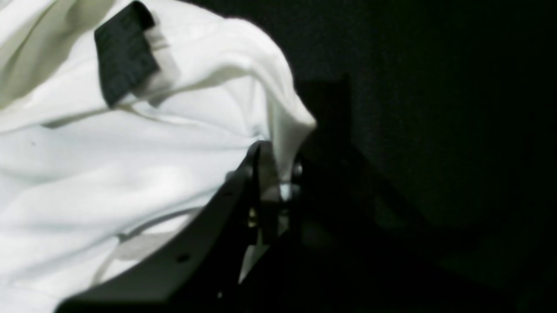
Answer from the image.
How long would a straight line from the spot at [82, 19] to the spot at [232, 131] be? Measure in mm. Roughly is fine. Leave out the unit. Answer: 91
Could you estimate how far the spot at [302, 134] is from the camera? Measure in mm. Roughly is fine. Leave out the unit. Answer: 112
What's the depth of the spot at [190, 57] in this frame? Measure in mm. Roughly is fine. Leave out the unit. Answer: 113
What's the range from the camera to the spot at [108, 107]? Measure in mm. Roughly is fine. Leave out the unit. Answer: 111
More than 52 mm between the camera and the spot at [232, 131]? (Y/N) Answer: Y
